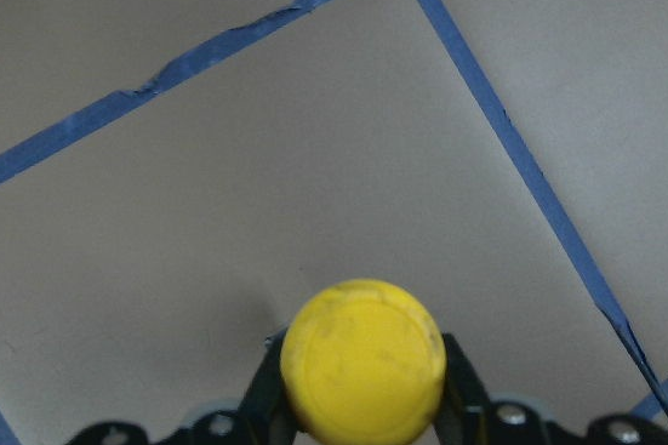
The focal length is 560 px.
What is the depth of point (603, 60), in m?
0.266
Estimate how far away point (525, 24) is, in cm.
25.9
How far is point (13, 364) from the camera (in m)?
0.212
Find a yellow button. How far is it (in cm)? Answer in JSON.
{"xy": [361, 357], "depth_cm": 12.9}
